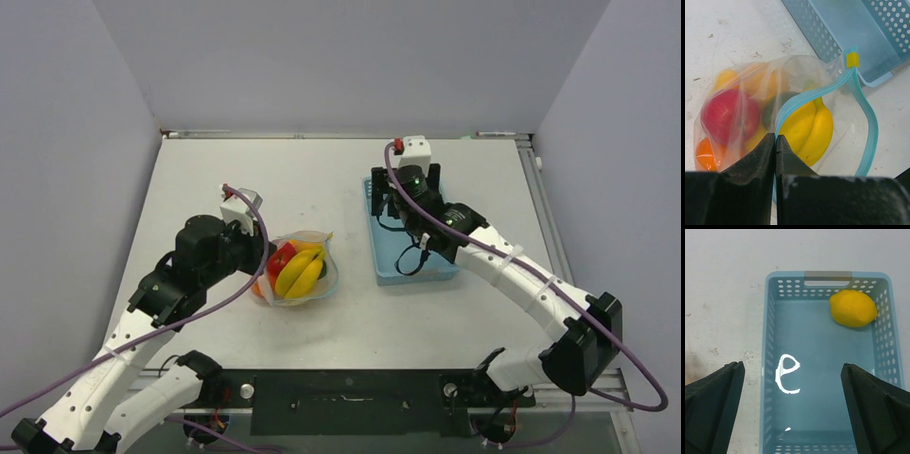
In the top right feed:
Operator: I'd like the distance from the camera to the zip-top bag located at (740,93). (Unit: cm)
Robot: About 27.2 cm
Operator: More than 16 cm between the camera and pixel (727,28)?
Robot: Yes
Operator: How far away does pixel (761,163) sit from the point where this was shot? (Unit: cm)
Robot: About 8.9 cm
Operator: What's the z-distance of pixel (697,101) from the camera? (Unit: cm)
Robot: About 34.9 cm
